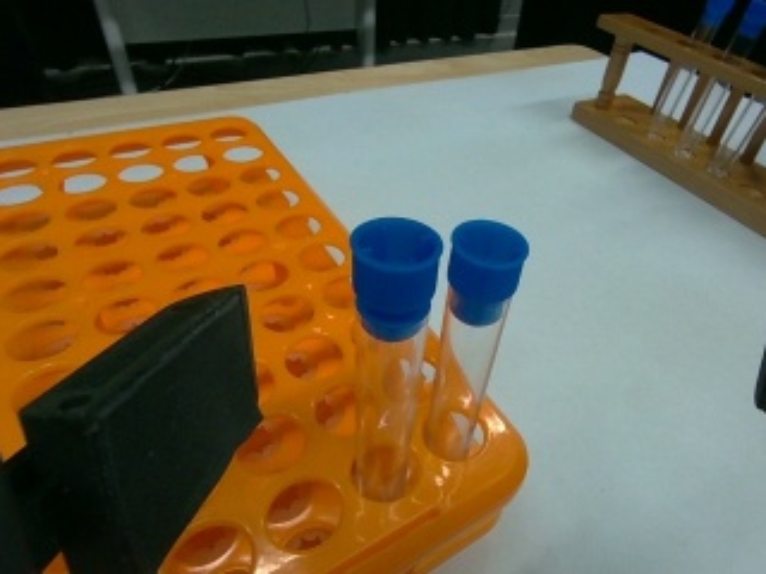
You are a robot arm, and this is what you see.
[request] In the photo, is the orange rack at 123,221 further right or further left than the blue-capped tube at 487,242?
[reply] left
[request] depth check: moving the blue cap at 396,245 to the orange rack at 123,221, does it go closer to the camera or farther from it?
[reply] farther
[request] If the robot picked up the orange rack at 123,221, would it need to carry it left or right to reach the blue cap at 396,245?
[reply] right
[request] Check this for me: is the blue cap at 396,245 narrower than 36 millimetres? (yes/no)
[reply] Yes
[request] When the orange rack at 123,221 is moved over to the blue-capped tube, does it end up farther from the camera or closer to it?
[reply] closer
